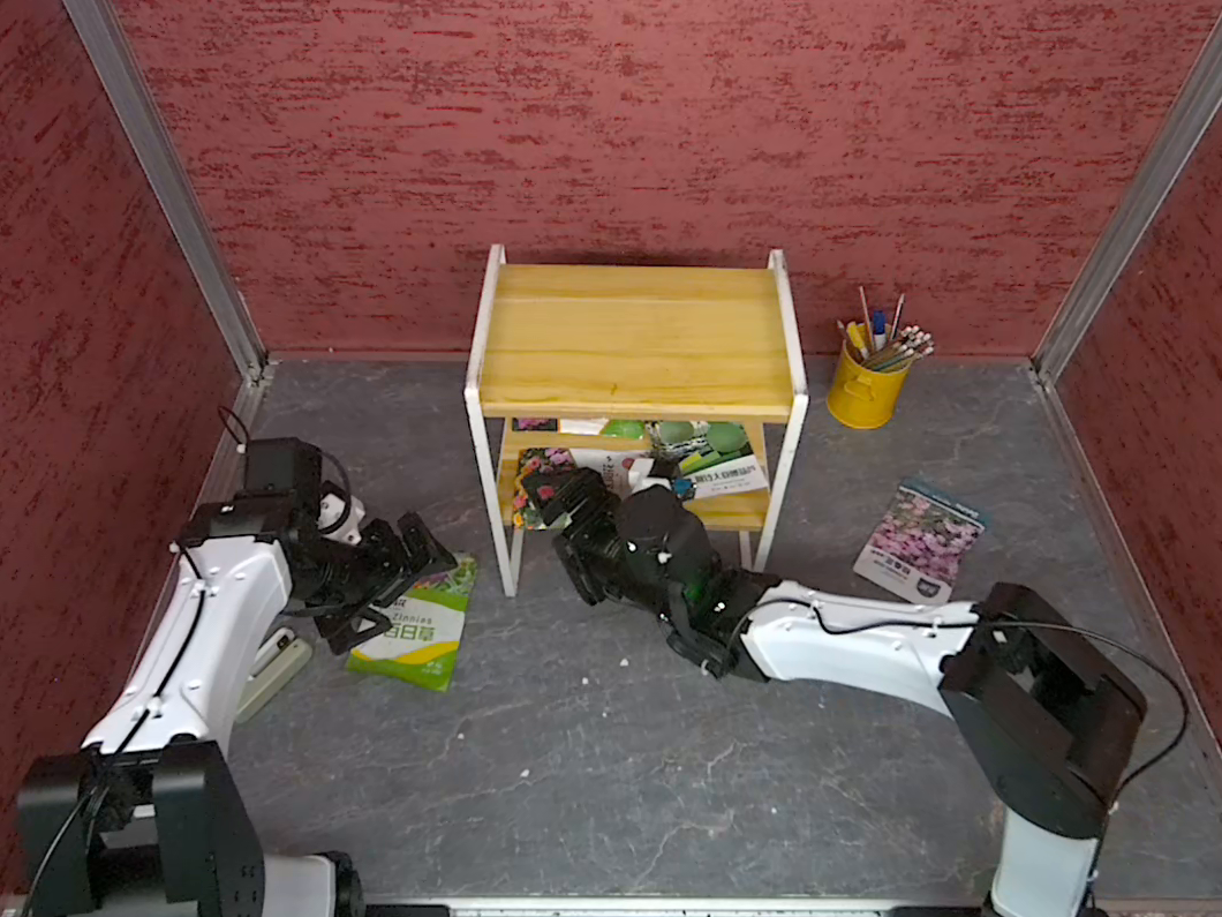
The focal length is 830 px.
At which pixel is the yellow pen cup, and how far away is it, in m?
(868, 386), 1.088 m
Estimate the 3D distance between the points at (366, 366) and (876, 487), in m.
0.74
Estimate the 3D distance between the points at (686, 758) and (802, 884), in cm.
15.7
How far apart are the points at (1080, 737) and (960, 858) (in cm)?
40.2
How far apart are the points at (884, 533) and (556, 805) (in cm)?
51.1
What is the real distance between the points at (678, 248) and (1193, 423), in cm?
65.6
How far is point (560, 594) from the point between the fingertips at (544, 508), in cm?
17.2
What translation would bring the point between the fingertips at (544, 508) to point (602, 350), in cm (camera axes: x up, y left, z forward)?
15.4, -6.0, -8.2
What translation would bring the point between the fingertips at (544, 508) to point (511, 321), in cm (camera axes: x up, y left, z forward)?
18.5, 2.8, -5.1
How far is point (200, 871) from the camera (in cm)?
41.8
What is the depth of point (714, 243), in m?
1.11
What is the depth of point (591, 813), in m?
0.83
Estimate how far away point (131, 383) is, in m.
0.97
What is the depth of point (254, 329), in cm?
123.0
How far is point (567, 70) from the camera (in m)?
0.93
